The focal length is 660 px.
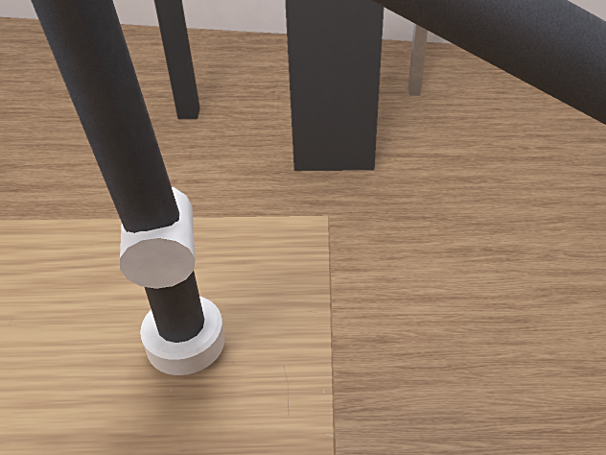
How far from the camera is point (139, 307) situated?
0.721 m

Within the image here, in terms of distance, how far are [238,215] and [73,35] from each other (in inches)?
65.70

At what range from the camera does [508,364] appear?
1.657 metres

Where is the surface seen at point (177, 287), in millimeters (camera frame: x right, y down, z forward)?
(-110, 53, 592)

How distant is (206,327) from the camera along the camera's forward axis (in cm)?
65.5

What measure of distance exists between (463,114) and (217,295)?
1905 mm

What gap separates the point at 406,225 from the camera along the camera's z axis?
6.650 ft

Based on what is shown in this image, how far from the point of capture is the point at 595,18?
1.082ft

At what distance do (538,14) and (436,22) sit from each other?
0.050 metres

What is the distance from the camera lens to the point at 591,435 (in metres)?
1.510

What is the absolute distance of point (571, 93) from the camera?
33.7 centimetres

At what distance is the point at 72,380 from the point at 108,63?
13.90 inches

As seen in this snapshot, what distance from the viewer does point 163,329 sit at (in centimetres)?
63.3

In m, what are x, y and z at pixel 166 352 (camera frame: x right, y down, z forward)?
(-0.129, 0.119, 0.636)

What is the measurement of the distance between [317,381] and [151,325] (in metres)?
0.173

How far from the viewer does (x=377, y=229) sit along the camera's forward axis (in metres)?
2.016

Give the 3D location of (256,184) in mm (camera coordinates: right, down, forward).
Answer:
(-152, -140, 2182)
